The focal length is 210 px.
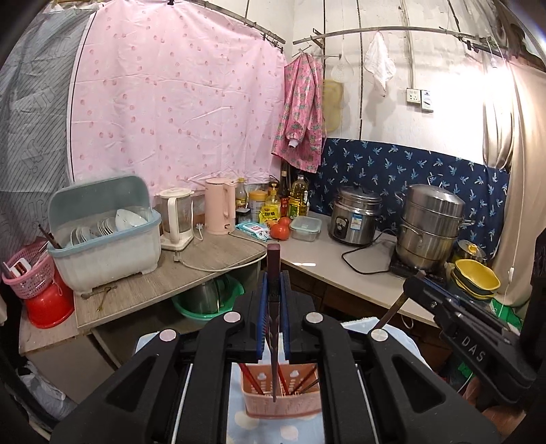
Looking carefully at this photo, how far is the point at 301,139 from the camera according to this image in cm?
113.3

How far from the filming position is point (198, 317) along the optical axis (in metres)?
0.750

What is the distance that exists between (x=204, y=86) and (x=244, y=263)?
811 mm

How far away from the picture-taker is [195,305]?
83.9 centimetres

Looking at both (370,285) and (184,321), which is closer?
(370,285)

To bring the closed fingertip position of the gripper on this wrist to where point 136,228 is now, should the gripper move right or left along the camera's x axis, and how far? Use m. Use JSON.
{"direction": "left", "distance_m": 0.401}

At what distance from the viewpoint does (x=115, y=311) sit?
421 mm

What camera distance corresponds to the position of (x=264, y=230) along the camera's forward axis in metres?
1.028

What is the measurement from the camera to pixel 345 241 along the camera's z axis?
0.984 m

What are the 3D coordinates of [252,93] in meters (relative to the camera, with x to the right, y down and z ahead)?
(-0.124, -0.731, 1.038)

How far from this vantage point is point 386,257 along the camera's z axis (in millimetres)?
901

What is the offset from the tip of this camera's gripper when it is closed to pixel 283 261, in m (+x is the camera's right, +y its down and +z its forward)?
(0.041, 0.126, 0.723)

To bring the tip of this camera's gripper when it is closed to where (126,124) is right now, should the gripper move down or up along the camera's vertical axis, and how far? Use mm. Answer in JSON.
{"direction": "up", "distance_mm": 403}

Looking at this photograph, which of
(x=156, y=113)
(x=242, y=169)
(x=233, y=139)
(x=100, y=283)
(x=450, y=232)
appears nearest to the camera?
(x=100, y=283)

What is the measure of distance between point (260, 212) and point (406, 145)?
3.130ft

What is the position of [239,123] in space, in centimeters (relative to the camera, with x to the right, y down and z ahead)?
(-18.8, -53.5, 104.2)

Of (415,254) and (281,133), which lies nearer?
(415,254)

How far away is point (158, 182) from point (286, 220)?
64.8 cm

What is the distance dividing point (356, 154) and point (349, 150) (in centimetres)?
5.2

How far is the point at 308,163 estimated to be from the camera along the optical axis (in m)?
1.292

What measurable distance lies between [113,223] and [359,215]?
1.033 m

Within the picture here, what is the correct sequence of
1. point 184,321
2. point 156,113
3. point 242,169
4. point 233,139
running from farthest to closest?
1. point 242,169
2. point 233,139
3. point 184,321
4. point 156,113

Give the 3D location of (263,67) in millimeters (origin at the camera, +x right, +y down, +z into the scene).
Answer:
(-61, -932, 1024)

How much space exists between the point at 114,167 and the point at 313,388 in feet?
3.002

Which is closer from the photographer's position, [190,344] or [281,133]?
[190,344]

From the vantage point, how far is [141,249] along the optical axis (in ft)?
1.832

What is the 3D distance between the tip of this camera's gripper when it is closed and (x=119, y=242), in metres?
0.571
